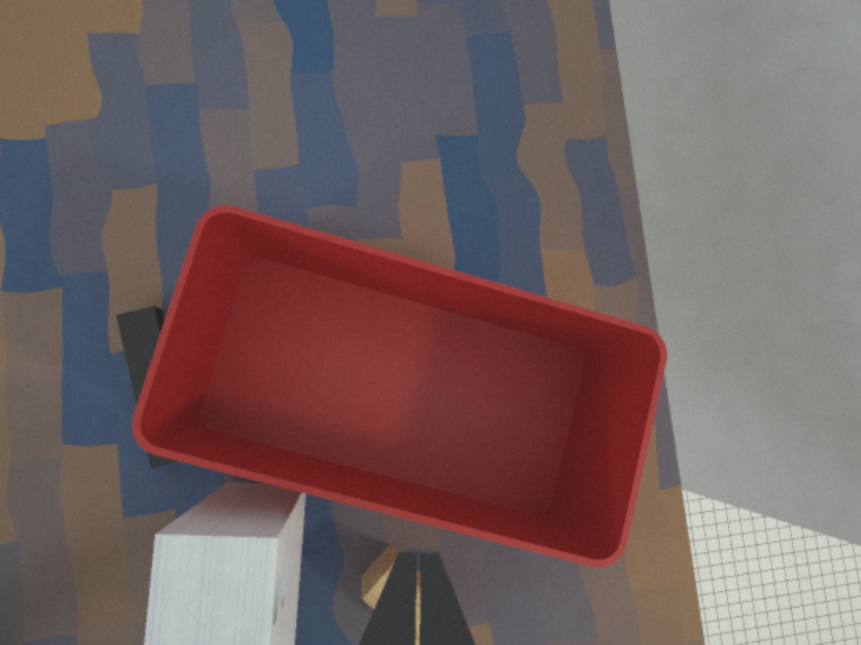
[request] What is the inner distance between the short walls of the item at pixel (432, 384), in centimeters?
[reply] 25.3 centimeters
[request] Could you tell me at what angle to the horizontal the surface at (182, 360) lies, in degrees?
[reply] 90°
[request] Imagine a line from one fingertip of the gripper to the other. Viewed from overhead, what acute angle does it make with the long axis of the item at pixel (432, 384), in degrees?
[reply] 14°
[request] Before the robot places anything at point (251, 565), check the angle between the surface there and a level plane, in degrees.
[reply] 0°
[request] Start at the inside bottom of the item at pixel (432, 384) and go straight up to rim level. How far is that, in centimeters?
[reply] 10.8 centimeters
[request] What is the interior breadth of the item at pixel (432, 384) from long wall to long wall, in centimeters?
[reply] 12.4 centimeters
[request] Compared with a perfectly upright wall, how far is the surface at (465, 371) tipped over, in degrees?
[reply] 90°
